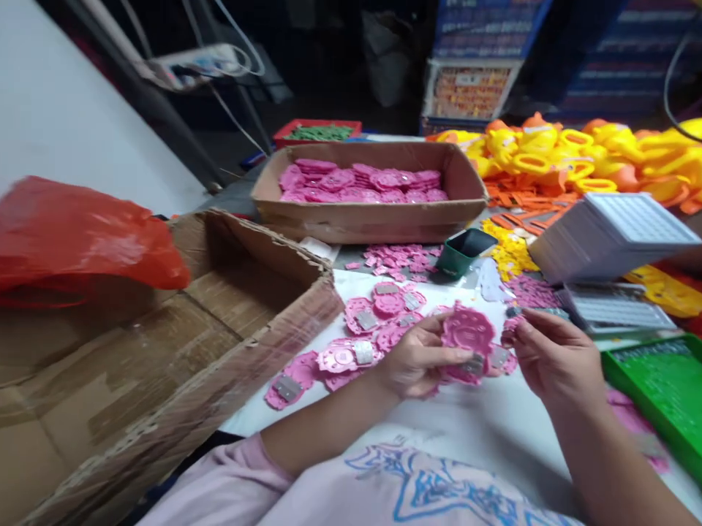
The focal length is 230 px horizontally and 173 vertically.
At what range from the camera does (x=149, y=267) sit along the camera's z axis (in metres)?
0.328

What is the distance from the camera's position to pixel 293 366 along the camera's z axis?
14.30 inches

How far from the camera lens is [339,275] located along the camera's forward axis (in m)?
0.473

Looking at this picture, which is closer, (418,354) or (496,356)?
(418,354)

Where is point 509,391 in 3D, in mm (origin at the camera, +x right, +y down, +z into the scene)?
(223, 240, 303)

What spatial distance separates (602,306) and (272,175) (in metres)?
0.692

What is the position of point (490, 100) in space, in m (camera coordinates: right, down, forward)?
(0.946, -1.452, 1.457)

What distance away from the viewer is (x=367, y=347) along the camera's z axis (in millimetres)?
351

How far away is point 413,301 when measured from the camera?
1.310ft

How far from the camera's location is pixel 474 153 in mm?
674

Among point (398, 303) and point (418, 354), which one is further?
point (398, 303)

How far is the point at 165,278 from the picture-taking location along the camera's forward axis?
34.7cm

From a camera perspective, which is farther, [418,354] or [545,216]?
[545,216]

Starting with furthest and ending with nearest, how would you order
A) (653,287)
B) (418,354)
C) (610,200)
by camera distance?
(653,287) → (610,200) → (418,354)

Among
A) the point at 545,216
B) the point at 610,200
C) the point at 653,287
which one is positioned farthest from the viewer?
the point at 545,216

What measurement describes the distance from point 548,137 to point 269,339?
83.3 centimetres

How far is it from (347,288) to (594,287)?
17.28 inches

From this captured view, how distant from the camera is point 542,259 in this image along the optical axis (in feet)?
1.366

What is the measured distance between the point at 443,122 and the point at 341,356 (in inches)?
84.96

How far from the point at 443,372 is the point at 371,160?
23.80 inches

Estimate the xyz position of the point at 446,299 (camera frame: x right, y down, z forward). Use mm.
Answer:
(177, 88, 408)

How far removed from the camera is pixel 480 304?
1.289ft

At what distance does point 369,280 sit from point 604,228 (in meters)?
0.380
